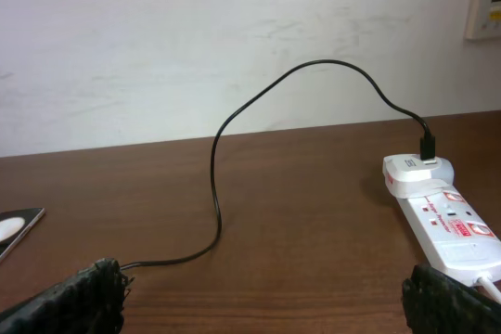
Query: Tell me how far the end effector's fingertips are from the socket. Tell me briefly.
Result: The socket is located 29.1cm from the end effector's fingertips.
